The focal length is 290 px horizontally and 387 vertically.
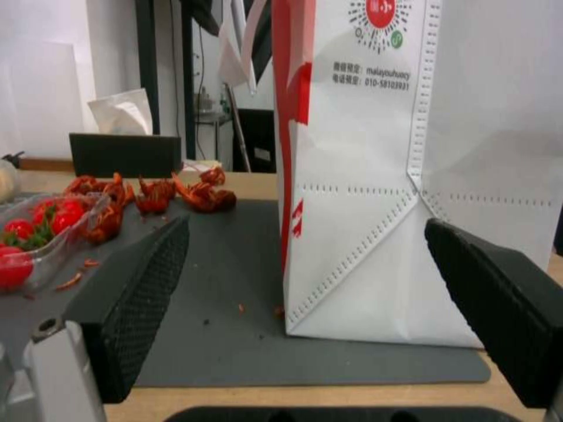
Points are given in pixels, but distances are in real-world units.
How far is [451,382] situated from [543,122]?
0.157 m

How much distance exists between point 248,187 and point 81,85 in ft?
1.616

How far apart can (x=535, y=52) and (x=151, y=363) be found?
321 millimetres

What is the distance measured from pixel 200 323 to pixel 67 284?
156mm

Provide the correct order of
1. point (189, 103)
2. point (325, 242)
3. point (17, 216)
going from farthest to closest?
point (189, 103)
point (17, 216)
point (325, 242)

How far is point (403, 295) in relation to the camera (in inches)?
9.13

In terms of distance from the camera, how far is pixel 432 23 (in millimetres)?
195

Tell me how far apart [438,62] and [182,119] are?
1182 millimetres

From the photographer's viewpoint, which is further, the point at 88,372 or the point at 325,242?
the point at 325,242

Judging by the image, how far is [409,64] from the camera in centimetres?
20.0

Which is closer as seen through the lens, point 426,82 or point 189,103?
point 426,82

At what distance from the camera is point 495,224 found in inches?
8.60

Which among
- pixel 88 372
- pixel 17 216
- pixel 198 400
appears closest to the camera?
pixel 88 372

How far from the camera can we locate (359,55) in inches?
7.82

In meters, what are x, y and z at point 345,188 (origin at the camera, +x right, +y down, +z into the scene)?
(0.047, -0.012, 0.215)

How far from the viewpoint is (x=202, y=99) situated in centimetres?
198.0

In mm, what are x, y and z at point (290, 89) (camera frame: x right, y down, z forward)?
(5, -69, 219)

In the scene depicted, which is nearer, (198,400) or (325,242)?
(198,400)

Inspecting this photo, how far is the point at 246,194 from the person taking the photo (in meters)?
0.641

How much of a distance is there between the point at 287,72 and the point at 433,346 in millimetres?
213

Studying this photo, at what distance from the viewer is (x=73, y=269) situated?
317 mm

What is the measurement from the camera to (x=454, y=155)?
0.211 meters

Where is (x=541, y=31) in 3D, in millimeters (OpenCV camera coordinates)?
(173, -89, 190)
